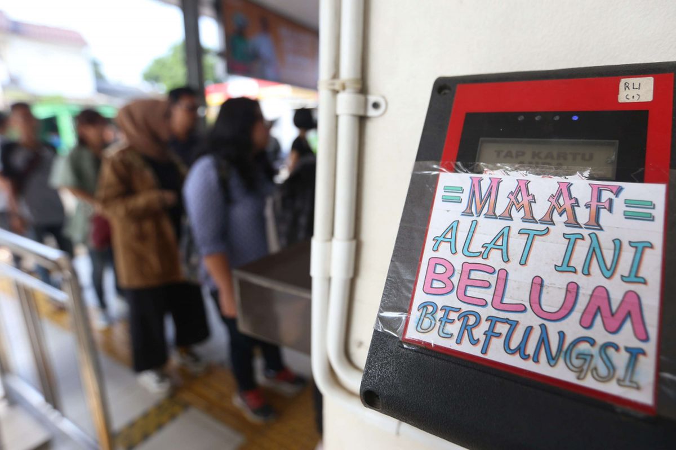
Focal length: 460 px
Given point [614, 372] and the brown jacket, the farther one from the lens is the brown jacket.
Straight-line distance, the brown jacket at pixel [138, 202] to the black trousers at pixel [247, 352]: 3 ft.
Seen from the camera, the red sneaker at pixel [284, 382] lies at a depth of 8 ft.
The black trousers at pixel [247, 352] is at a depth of 7 ft.
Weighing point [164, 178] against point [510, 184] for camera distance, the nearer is point [510, 184].
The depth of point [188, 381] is 8 ft.
